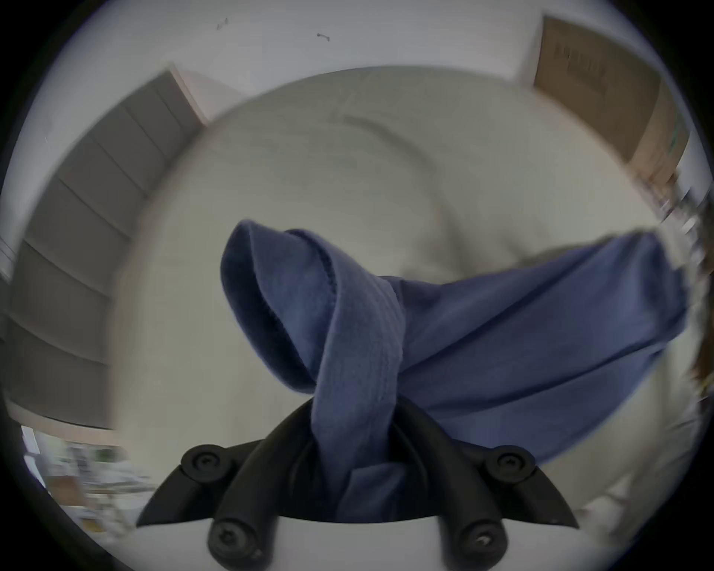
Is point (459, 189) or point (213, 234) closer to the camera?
point (459, 189)

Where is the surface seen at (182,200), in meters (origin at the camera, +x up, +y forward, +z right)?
(0.189, 0.334, -0.385)

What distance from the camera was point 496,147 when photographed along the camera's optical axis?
220mm

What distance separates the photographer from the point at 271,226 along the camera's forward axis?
227mm

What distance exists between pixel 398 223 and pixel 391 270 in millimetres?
50

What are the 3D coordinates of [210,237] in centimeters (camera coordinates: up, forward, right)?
(7.0, 25.1, -21.1)

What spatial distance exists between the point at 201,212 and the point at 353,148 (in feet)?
0.891

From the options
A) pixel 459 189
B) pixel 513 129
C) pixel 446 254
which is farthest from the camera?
pixel 513 129

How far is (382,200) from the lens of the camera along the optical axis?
0.683 feet

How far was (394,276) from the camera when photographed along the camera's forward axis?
174 mm

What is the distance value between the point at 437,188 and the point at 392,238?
0.083 m

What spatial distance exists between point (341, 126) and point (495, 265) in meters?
0.320

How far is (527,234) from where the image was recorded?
163 mm

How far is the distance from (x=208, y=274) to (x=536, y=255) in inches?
14.46

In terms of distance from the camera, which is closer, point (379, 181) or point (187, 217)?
point (379, 181)

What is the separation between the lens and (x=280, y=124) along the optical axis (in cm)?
35.3

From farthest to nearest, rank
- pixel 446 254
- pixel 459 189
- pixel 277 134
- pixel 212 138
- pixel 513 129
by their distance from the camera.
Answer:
1. pixel 212 138
2. pixel 277 134
3. pixel 513 129
4. pixel 459 189
5. pixel 446 254

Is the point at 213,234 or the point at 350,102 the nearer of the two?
the point at 213,234

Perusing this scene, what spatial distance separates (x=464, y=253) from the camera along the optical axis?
16.9 cm

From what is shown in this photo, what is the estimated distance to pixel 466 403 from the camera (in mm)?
161

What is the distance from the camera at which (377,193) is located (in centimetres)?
21.3

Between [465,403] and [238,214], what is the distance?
351 millimetres

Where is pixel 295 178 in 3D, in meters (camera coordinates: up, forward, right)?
(0.144, 0.252, -0.083)
